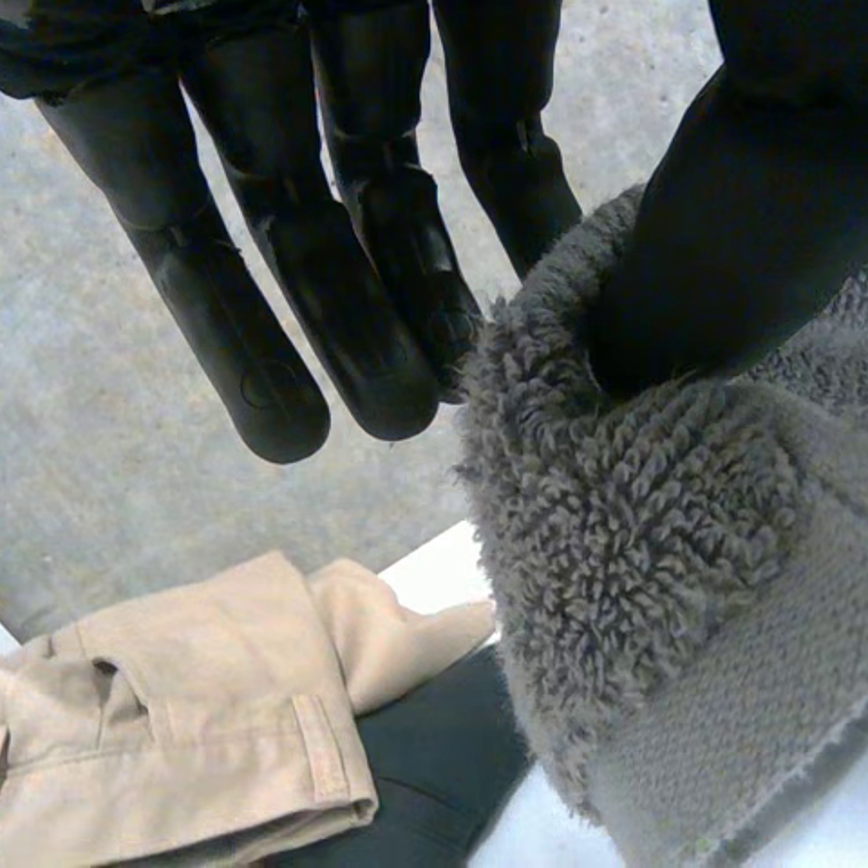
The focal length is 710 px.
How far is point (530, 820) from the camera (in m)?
0.314
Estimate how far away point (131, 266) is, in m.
0.567
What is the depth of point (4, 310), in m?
0.554
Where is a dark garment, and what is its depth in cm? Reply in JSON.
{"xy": [411, 778], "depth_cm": 31.4}
